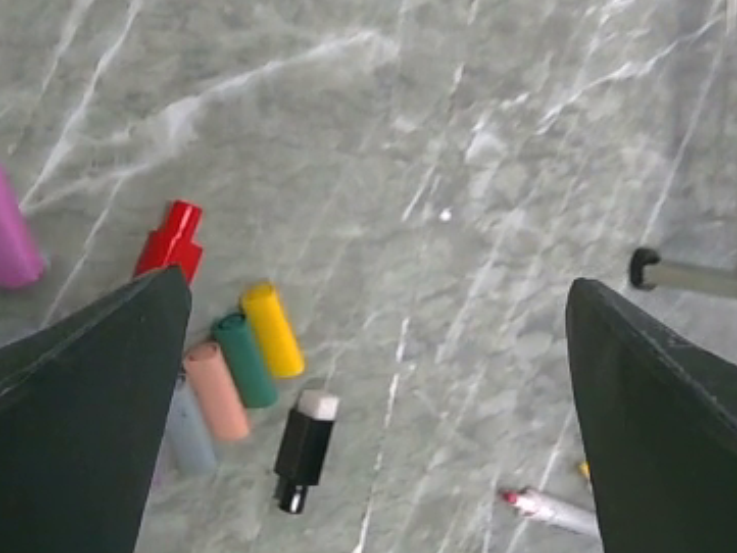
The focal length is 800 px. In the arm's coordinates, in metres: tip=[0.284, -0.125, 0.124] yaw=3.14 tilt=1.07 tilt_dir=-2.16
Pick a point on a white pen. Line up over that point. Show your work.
White pen: pixel (529, 503)
Where the gripper would land: (114, 239)
Error right in the picture ≈ 0.199 m
Error up in the picture ≈ -0.140 m
Picture right, in the arm's axes = (cos(yaw), sin(yaw)) = (cos(3.14), sin(3.14)) = (-1.000, 0.002)
Picture up, in the arm's axes = (-sin(yaw), cos(yaw)) = (-0.002, -1.000)
Move = error right * picture right + error up * picture up = 0.199 * (-1.000, 0.002) + (-0.140) * (-0.002, -1.000) = (-0.199, 0.140) m
New position = tip + move = (0.284, -0.125) + (-0.199, 0.140) = (0.085, 0.015) m
Length of the move = sqrt((-0.199)^2 + 0.140^2) = 0.243 m
Lined up already (within 0.02 m)? 0.243 >= 0.02, so no
